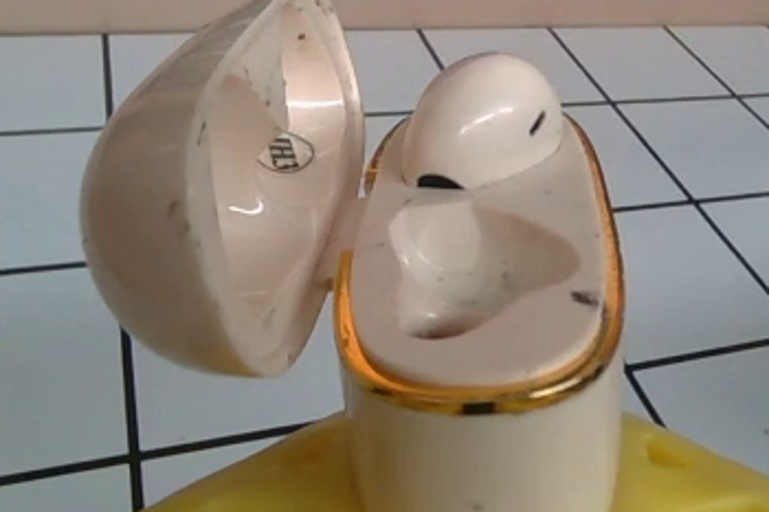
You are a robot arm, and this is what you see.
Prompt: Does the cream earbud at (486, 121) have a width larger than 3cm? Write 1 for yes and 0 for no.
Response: 0

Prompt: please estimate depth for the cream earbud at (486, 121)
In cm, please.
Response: Approximately 8.2cm.

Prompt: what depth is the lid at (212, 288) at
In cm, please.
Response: 6.8cm from the camera.

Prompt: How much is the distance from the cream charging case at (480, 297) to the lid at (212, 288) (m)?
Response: Best guess: 0.022m.

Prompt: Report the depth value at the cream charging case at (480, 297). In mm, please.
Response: I'd say 73mm.

